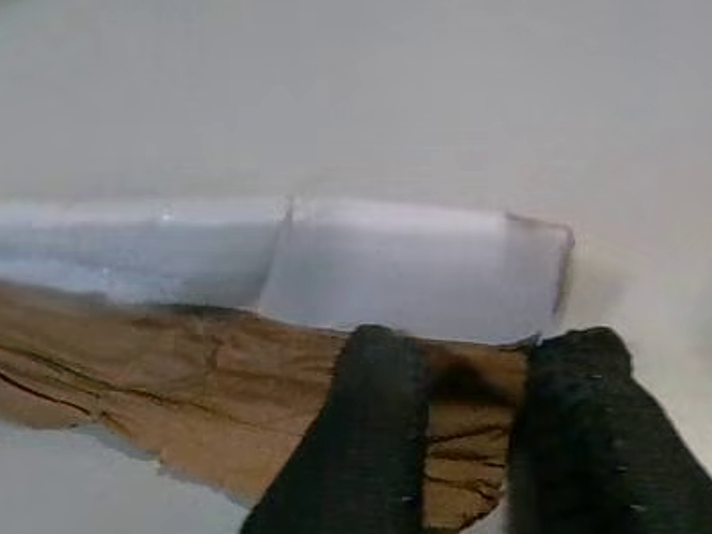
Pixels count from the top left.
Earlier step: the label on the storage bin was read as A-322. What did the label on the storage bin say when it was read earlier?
A-322

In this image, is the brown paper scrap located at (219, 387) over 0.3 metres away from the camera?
No.

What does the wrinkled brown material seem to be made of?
Crumpled paper

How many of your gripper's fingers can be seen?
Two gripper fingers can be seen.

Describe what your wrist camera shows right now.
Two dark gripper fingers reach in from the bottom of the view, over a creased brown strip that looks like paper. Along the strip's upper edge lies a smooth, shiny whitish band with a seam across it. The surface around them is plain and pale.

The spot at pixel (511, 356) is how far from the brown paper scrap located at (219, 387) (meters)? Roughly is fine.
0.05

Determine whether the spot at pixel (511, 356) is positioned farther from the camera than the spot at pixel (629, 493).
Yes.

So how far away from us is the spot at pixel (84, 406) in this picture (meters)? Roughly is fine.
0.12

